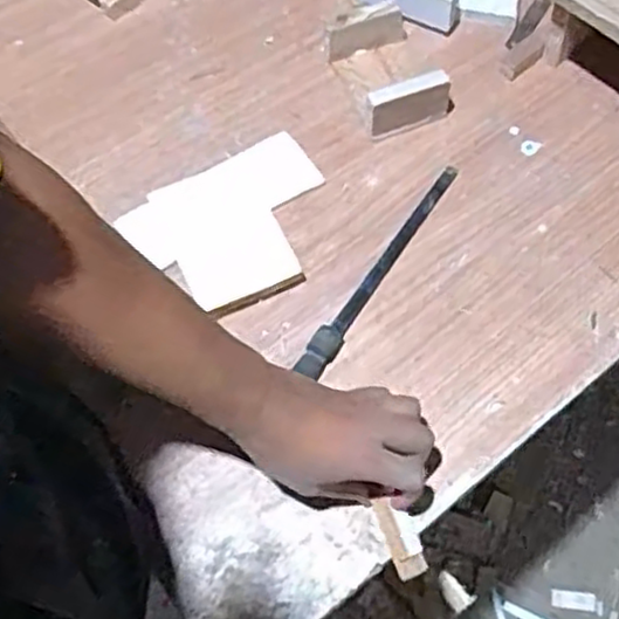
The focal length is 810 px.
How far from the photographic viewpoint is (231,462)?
0.641 metres

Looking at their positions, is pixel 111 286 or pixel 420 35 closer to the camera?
pixel 111 286

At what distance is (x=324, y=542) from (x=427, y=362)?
15.9 cm

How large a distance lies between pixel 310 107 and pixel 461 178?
0.162 meters

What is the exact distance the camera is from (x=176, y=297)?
508 mm

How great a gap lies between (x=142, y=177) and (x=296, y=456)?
329 millimetres

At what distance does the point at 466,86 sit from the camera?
765 millimetres

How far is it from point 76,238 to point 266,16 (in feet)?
1.512

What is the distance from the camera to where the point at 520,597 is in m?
1.263

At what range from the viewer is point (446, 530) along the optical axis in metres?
1.324

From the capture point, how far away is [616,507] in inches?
51.54

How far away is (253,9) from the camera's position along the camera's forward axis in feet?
2.700

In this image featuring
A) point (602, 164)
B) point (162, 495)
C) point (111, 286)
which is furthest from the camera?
point (602, 164)

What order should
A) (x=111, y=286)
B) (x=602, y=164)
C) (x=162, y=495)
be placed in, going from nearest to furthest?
(x=111, y=286)
(x=162, y=495)
(x=602, y=164)

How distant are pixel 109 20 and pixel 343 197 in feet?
1.016

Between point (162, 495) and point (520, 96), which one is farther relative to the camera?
point (520, 96)

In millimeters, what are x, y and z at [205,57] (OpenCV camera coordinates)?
(-99, -246, 803)

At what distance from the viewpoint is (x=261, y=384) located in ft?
1.758

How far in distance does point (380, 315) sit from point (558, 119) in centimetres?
27.0

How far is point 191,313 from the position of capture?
0.512 metres

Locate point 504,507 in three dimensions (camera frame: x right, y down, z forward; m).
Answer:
(0.329, 0.330, 1.342)

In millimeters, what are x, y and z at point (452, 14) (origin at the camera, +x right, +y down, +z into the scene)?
(141, -294, 778)

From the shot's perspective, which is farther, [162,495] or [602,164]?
[602,164]
